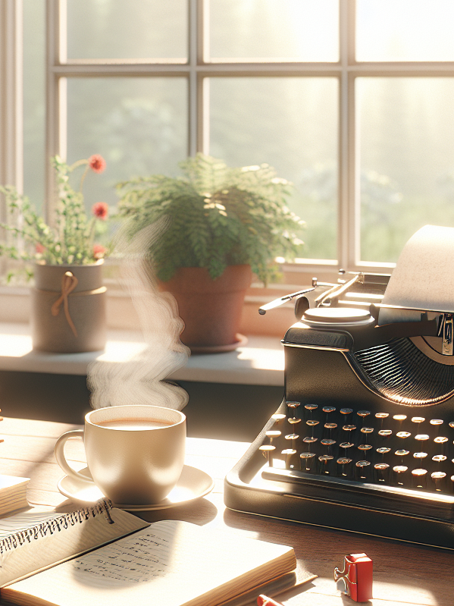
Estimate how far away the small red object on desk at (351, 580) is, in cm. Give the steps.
Endpoints: (357, 552), (357, 602)
Real span ≈ 4.0 cm
Apparent span = 602 - 552 = 50 px
Focal length ≈ 970 px
Distance from the camera = focal length × real span / apparent span = 970 × 4.0 / 50 = 77.6 cm
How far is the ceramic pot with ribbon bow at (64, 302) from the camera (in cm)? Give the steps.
Endpoints: (68, 266), (68, 352)
Real span ≈ 17.1 cm
Apparent span = 352 - 266 = 86 px
Distance from the camera = focal length × real span / apparent span = 970 × 17.1 / 86 = 192.9 cm
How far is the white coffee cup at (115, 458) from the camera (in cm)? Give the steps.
Endpoints: (54, 454), (183, 454)
Real span ≈ 13.1 cm
Apparent span = 183 - 54 = 129 px
Distance from the camera = focal length × real span / apparent span = 970 × 13.1 / 129 = 98.5 cm
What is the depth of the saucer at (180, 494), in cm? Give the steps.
Endpoints: (58, 489), (213, 486)
Real span ≈ 16.7 cm
Apparent span = √((213 - 58)² + (489 - 486)²) = 155 px
Distance from the camera = focal length × real span / apparent span = 970 × 16.7 / 155 = 104.5 cm
